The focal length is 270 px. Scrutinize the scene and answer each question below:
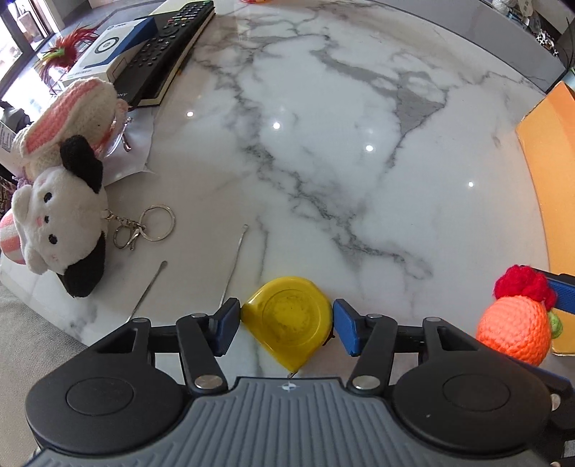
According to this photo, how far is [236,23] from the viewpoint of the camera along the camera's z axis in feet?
0.867

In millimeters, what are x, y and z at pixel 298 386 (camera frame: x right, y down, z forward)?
(2, 36, 59)

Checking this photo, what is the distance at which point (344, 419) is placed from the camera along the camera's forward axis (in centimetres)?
4.8

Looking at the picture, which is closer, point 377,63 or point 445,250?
point 445,250

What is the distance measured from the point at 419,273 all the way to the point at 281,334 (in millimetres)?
116

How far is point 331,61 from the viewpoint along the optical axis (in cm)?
24.5

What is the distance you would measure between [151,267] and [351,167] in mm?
174

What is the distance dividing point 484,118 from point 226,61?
316 mm

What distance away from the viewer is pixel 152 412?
0.149 feet

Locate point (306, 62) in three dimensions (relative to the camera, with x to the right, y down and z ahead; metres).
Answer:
(0.020, -0.190, 0.242)

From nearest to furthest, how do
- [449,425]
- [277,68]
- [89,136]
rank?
[449,425] → [89,136] → [277,68]

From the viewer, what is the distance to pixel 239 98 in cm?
22.3

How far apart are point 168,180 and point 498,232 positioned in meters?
0.302

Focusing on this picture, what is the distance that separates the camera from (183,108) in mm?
219

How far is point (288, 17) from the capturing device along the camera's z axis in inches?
10.70

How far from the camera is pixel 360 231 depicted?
19.3cm

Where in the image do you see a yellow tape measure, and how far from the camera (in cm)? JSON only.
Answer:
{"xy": [287, 317], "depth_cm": 14.4}

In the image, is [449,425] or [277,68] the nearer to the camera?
[449,425]
